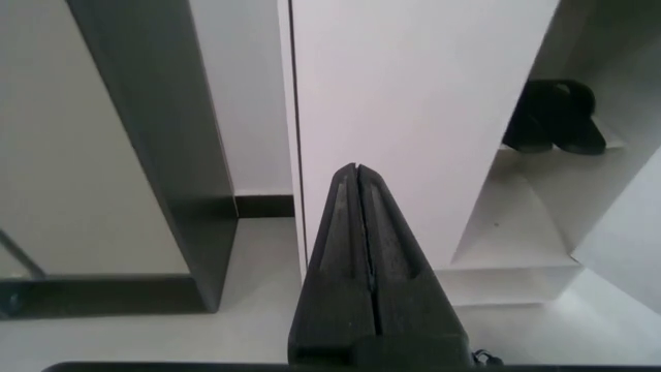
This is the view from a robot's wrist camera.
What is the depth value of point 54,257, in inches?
20.6 in.
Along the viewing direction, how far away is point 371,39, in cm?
31.3 cm.
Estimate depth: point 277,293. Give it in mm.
692 mm.
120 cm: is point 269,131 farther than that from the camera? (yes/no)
No.
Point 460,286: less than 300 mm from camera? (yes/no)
No.
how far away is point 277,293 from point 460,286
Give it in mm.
363 mm.
